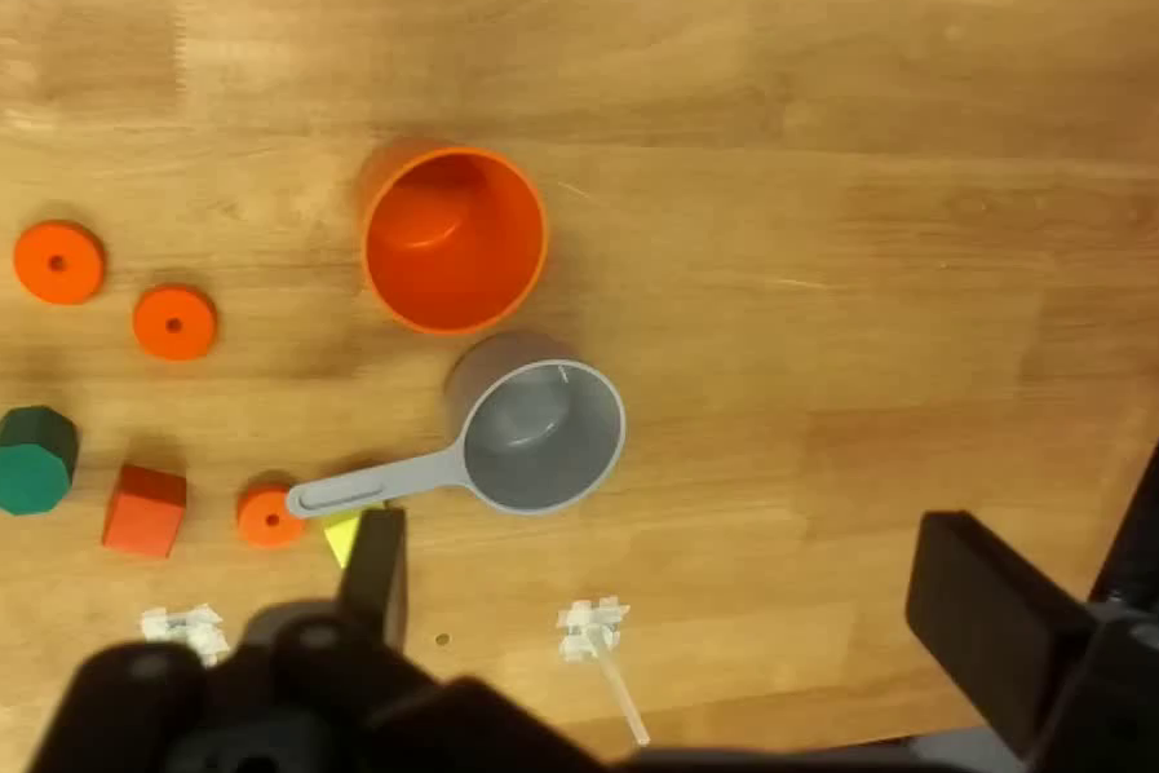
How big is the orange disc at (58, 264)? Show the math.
True span ≈ 3.6 cm
Opposite edges: (58, 221), (58, 303)
Apparent span = 303 - 221 = 82 px
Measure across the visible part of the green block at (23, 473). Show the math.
True span ≈ 5.0 cm
Opposite edges: (7, 510), (53, 410)
Apparent span = √((53 - 7)² + (510 - 410)²) = 110 px
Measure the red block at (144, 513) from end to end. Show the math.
True span ≈ 4.1 cm
Opposite edges: (136, 552), (154, 470)
Apparent span = √((154 - 136)² + (552 - 470)²) = 84 px
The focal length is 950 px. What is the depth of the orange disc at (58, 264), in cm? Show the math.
Distance = focal length · true span / apparent span = 950 · 3.6 / 82 = 41.7 cm
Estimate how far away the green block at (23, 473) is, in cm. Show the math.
Distance = focal length · true span / apparent span = 950 · 5.0 / 110 = 43.2 cm
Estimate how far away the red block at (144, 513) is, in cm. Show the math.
Distance = focal length · true span / apparent span = 950 · 4.1 / 84 = 46.4 cm
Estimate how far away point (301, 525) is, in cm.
50.8
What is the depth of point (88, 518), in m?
0.484
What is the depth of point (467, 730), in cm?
9.1
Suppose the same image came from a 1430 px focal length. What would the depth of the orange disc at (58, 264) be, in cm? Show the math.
Distance = focal length · true span / apparent span = 1430 · 3.6 / 82 = 62.8 cm
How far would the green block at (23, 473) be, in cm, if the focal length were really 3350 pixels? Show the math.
Distance = focal length · true span / apparent span = 3350 · 5.0 / 110 = 152.3 cm
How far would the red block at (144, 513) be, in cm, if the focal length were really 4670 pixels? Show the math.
Distance = focal length · true span / apparent span = 4670 · 4.1 / 84 = 227.9 cm
